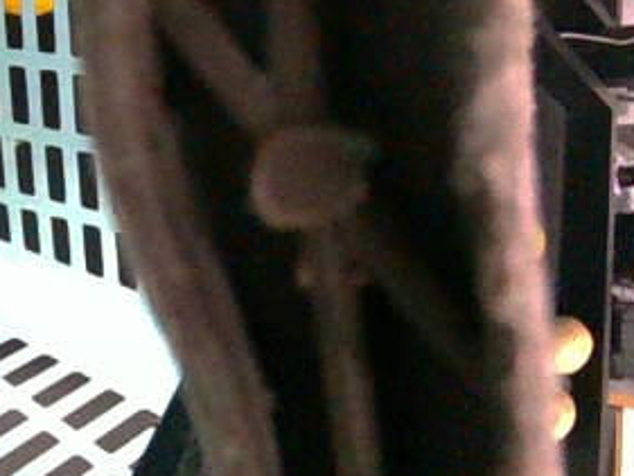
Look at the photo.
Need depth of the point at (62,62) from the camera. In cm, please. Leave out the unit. 28.9
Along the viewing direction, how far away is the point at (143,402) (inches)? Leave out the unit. 11.4
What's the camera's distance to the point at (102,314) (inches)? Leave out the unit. 12.4
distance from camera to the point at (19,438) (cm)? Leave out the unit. 27.4
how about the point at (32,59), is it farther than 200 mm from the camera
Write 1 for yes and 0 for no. 1
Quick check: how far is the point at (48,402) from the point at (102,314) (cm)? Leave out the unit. 3.9
